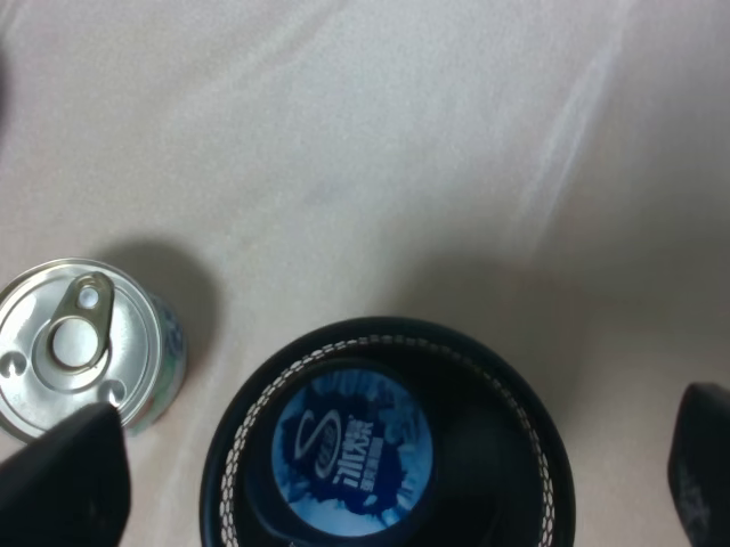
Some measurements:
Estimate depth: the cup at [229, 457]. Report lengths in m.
0.172 m
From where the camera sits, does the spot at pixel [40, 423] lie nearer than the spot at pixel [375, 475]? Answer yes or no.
no
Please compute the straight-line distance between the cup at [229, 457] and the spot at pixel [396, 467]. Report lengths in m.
0.041 m
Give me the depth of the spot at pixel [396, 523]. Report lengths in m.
0.169 m
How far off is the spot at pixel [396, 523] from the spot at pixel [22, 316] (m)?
0.157 m
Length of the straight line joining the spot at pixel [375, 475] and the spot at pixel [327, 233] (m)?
0.131 m
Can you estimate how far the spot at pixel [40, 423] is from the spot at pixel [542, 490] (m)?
0.170 m
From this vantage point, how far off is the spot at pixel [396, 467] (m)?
0.172 m
